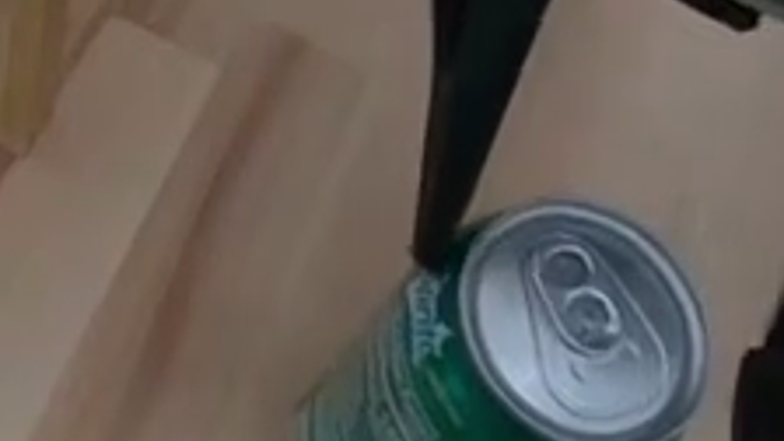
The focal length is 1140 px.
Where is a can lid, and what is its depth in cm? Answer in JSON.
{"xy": [579, 306], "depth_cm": 22.5}
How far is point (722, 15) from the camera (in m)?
0.256
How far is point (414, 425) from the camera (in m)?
0.233
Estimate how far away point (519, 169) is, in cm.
39.0
